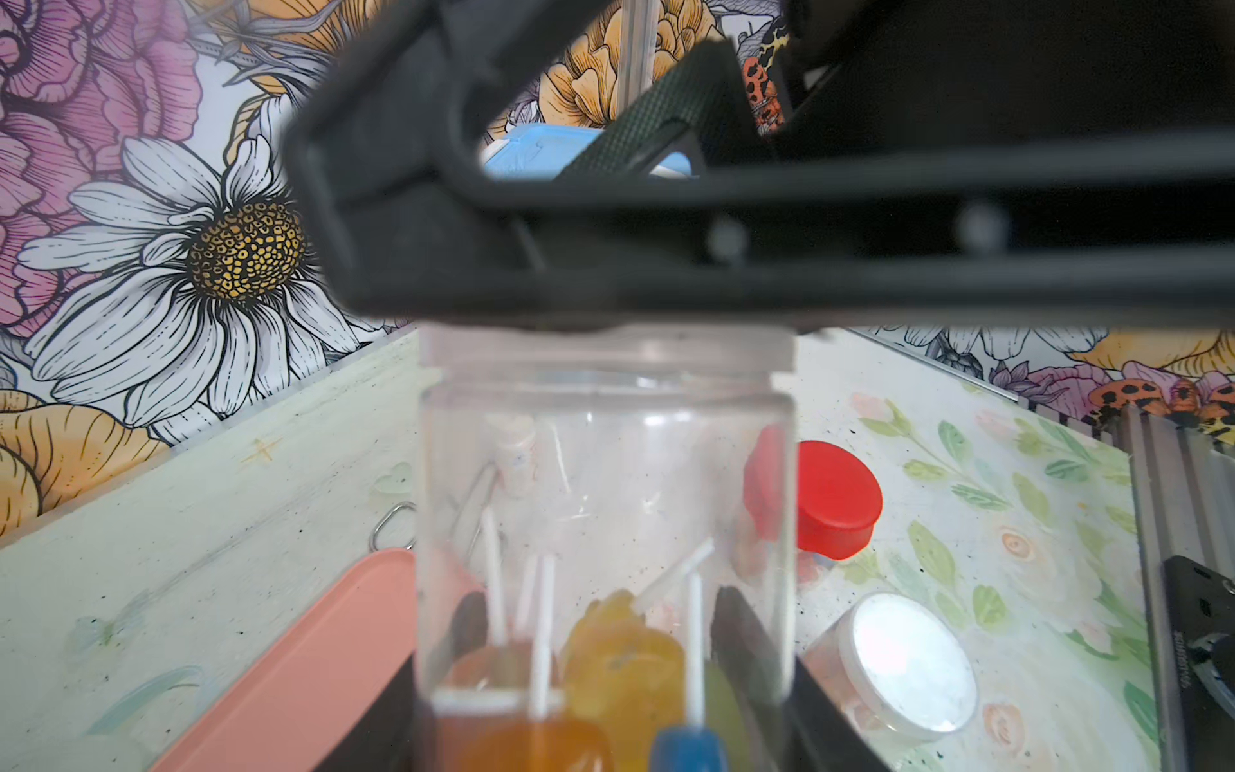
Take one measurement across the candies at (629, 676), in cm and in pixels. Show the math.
Actual size ≈ 1.7 cm
Edges: (585, 721), (671, 635)
Size in pixels = √((671 − 585)² + (721 − 635)²) = 122 px
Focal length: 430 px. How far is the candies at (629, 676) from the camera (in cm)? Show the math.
Distance from the camera = focal length × actual size / size in pixels = 430 × 1.7 / 122 = 6.0 cm
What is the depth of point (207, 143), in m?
0.37
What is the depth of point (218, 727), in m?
0.27
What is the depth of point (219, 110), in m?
0.37
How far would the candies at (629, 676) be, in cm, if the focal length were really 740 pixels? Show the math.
Distance from the camera = focal length × actual size / size in pixels = 740 × 1.7 / 122 = 10.3 cm
